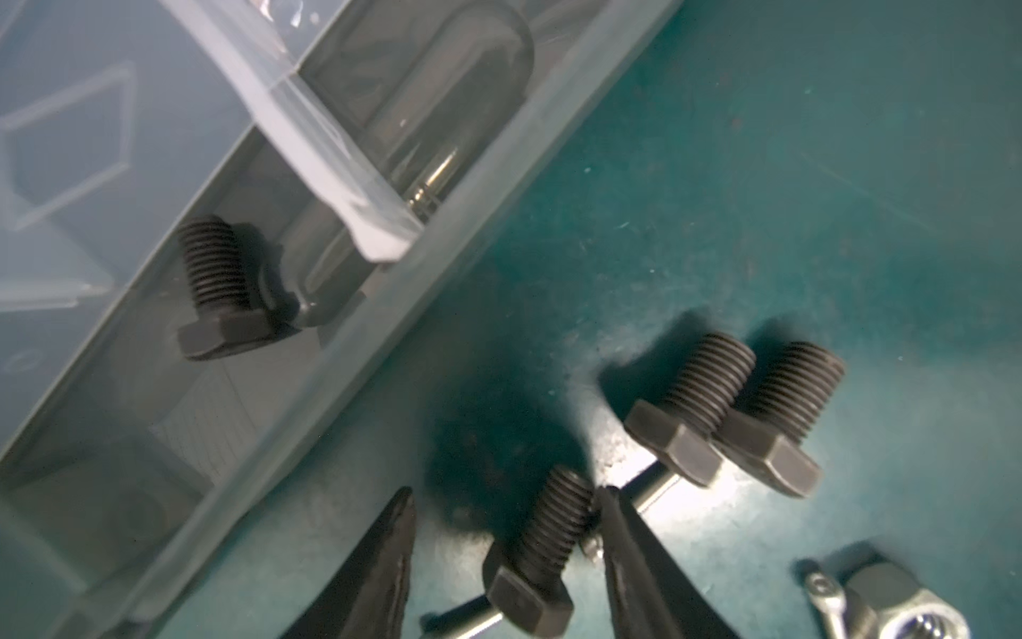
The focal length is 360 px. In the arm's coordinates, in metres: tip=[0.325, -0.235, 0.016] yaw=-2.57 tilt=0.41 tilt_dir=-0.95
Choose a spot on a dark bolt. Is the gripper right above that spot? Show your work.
Dark bolt: at (547, 547)
Where the gripper would land: (503, 498)
Gap right in the picture ≈ 0.012 m
Gap up in the picture ≈ -0.008 m
Picture right, in the arm's axes = (cos(yaw), sin(yaw)) = (cos(-2.57), sin(-2.57)) = (-0.841, -0.541)
Picture up, in the arm's axes = (-sin(yaw), cos(yaw)) = (0.541, -0.841)
Move = gap right × picture right + gap up × picture up = 0.012 × (-0.841, -0.541) + (-0.008) × (0.541, -0.841) = (-0.014, 0.000) m
Target = tip + move = (0.325, -0.235) + (-0.014, 0.000) = (0.311, -0.235) m
Distance to move = √((-0.014)² + 0.000²) = 0.014 m
Lined up (within 0.02 m)? 0.014 < 0.02, so yes
